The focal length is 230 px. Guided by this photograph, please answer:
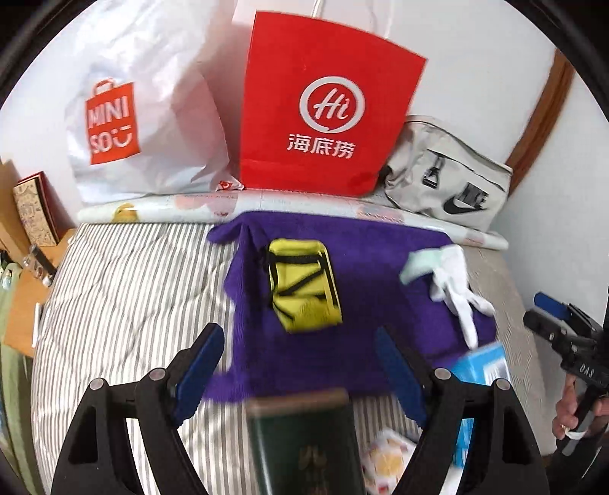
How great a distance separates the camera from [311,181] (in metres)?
0.35

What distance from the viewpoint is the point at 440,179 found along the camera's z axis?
0.34m

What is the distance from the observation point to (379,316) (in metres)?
0.27

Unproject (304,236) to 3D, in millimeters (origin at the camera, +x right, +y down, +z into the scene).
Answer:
(5, -35, 292)

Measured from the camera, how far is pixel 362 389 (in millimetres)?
197

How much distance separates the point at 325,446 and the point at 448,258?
0.27 meters

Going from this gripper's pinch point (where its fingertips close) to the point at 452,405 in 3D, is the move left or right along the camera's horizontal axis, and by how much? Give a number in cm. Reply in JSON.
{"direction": "right", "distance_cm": 4.9}

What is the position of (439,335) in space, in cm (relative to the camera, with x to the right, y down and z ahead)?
(18.5, 9.5, 26.2)

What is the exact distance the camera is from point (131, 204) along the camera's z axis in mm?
244

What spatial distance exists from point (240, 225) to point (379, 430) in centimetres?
27.5

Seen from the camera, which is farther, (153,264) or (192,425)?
(153,264)

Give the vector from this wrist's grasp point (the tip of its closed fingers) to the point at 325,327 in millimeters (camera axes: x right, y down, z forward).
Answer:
(26, 32, 109)

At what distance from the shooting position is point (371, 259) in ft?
1.03

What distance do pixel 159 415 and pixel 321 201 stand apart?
30.3cm

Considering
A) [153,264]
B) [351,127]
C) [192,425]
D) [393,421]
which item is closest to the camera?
[192,425]

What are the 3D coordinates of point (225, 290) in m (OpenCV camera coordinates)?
(-0.081, 0.028, 0.243)

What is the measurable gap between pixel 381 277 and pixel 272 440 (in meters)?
0.24

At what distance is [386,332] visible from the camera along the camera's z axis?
102 mm

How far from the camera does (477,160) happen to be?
0.32 meters

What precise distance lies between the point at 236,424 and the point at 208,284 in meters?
0.15

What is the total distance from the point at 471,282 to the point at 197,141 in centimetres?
49.5

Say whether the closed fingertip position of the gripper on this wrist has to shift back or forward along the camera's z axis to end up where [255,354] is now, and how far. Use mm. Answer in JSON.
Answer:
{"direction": "forward", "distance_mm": 57}

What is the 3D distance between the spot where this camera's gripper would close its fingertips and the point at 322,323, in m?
0.10

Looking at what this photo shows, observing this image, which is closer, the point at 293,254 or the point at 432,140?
the point at 293,254

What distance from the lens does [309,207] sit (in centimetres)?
29.9

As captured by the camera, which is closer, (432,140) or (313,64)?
(313,64)

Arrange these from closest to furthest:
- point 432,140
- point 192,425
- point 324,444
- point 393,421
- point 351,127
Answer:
point 324,444, point 192,425, point 393,421, point 351,127, point 432,140
